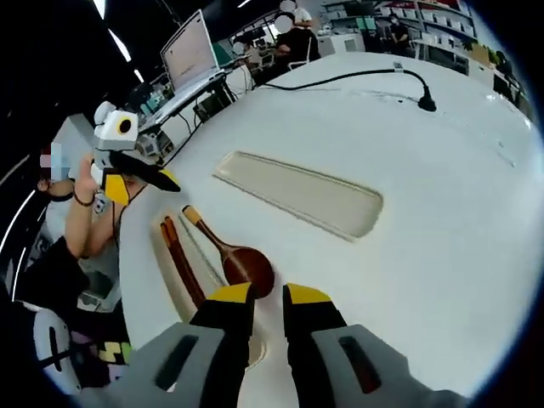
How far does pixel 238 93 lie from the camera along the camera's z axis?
160.1 cm

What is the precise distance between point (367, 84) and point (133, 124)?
46.6cm

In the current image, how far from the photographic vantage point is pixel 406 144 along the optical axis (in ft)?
0.530

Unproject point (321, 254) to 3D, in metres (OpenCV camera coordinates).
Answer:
(0.042, 0.041, 0.137)

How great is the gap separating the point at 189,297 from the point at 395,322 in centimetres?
18.8

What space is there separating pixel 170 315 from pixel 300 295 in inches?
6.41

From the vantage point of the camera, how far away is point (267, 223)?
177 mm

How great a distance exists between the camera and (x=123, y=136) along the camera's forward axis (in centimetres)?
19.5

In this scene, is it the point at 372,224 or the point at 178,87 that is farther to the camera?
the point at 178,87

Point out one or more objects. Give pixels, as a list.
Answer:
- dark wristband [81, 202]

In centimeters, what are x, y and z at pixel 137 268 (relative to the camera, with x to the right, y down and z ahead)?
(-21.8, 10.6, 22.1)

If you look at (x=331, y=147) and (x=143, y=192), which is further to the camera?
(x=143, y=192)

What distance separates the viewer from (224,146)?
1.063 feet

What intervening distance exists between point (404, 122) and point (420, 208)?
15.0 cm

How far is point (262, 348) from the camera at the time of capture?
0.345 ft

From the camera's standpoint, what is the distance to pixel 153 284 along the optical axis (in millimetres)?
187

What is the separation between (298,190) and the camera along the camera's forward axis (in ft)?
0.608

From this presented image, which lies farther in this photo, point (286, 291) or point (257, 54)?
point (257, 54)
